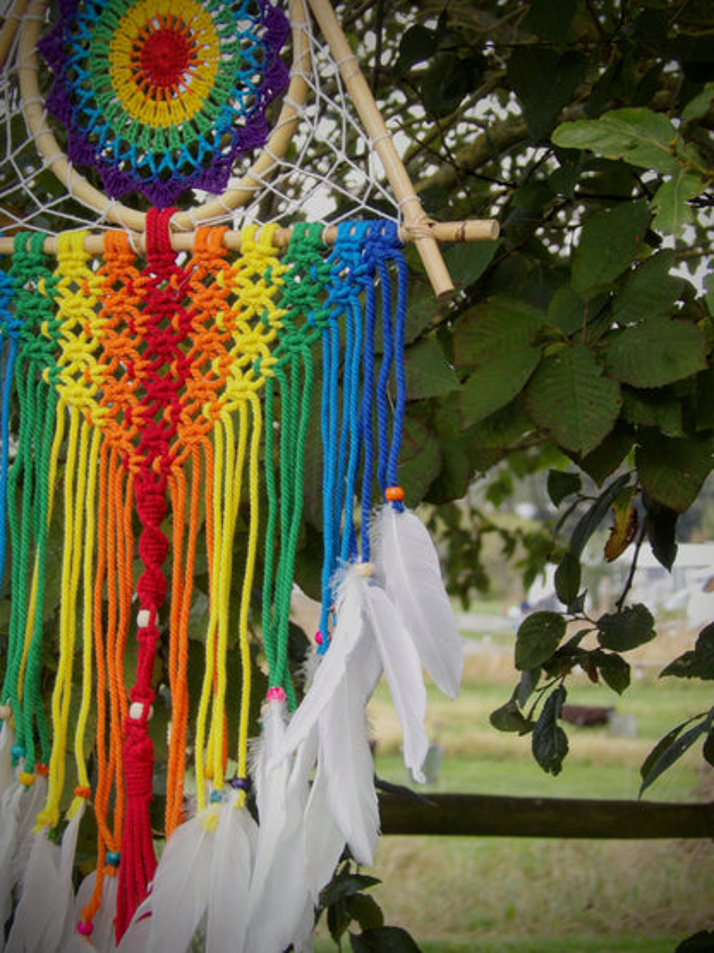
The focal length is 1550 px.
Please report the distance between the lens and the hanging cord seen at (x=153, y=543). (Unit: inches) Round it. 31 inches or so.
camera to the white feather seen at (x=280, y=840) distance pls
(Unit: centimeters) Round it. Looks like 73 centimeters.
